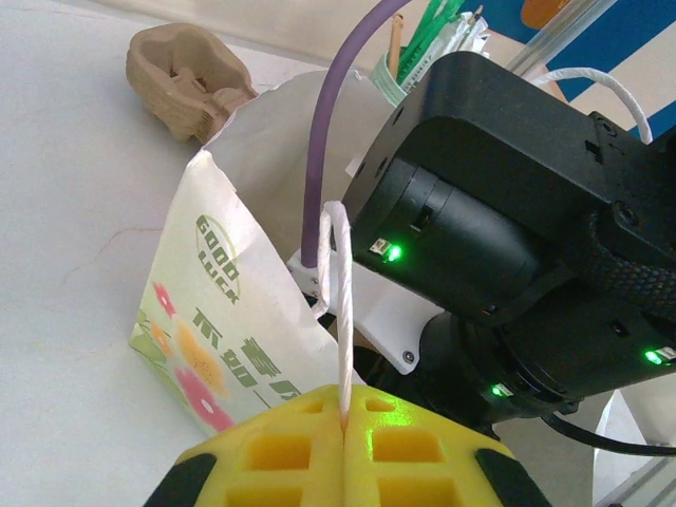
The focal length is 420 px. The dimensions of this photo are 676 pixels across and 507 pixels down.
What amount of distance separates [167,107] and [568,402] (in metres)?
0.40

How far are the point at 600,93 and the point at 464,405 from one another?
783 mm

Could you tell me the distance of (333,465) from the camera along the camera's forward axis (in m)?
0.06

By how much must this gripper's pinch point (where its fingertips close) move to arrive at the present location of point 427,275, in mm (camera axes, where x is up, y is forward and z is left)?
(28, 30, -25)

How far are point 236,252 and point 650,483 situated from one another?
74.8 centimetres

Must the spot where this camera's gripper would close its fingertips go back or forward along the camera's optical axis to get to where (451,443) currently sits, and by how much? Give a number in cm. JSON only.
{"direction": "back", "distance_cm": 2.8}

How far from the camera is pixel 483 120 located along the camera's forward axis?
9.8 centimetres

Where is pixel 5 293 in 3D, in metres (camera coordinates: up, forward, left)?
(-0.031, 0.318, 0.257)

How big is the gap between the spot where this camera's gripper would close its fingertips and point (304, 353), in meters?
0.06

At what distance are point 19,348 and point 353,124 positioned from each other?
0.29 meters

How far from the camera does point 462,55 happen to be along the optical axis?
115 mm

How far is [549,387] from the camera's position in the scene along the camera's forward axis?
15.1 centimetres

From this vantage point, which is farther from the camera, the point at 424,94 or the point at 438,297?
the point at 438,297

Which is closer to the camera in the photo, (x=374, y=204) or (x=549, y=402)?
(x=374, y=204)

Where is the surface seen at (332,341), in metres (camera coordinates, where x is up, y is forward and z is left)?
(-0.031, 0.147, 0.002)

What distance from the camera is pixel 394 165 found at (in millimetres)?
107

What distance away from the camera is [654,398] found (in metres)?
0.69

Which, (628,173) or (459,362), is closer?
(628,173)

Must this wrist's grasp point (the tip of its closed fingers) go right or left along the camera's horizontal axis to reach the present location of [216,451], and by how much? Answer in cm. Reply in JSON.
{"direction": "left", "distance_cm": 2.1}

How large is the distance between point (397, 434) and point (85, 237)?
379mm

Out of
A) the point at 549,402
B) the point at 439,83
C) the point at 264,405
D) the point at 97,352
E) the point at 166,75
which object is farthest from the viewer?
the point at 166,75

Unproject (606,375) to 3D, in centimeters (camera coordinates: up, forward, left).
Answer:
(-4.0, 13.5, -8.8)

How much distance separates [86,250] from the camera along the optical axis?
0.36 meters

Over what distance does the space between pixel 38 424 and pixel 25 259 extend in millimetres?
130

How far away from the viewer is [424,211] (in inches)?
4.38

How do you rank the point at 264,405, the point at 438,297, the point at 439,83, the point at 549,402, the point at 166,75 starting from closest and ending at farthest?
the point at 439,83 < the point at 438,297 < the point at 549,402 < the point at 264,405 < the point at 166,75

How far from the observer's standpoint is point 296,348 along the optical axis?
6.16 inches
